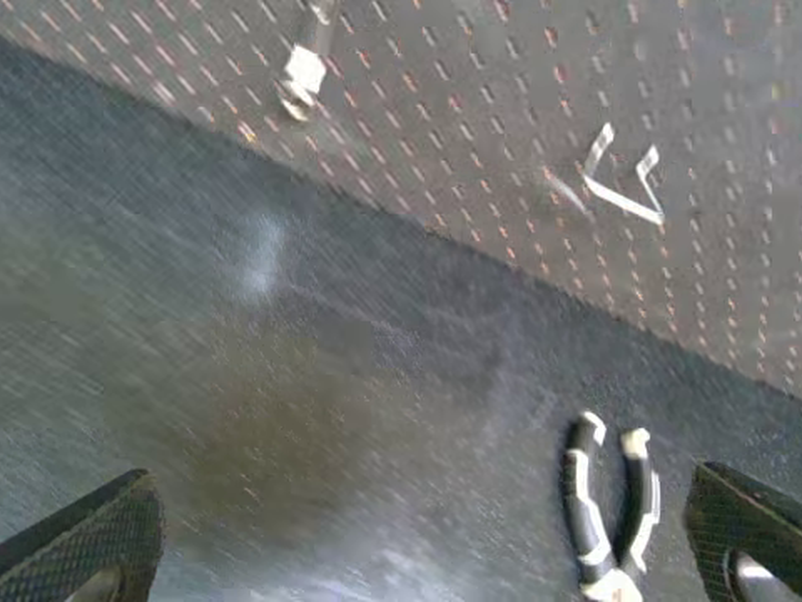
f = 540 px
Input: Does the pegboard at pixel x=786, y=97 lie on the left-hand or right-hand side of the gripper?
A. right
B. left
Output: A. right
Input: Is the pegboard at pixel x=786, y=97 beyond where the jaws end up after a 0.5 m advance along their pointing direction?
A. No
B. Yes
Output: A. No
